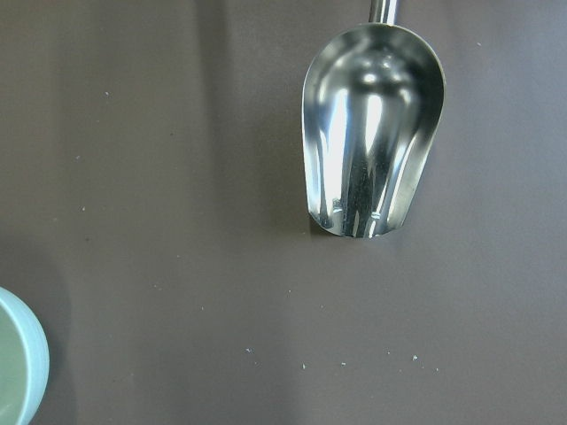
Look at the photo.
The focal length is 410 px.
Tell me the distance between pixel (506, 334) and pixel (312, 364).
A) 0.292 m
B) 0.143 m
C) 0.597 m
B)
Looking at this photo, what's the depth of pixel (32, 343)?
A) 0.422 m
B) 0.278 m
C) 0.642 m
B)
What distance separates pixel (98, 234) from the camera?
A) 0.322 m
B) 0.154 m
A)
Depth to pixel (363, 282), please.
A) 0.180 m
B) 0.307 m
B)
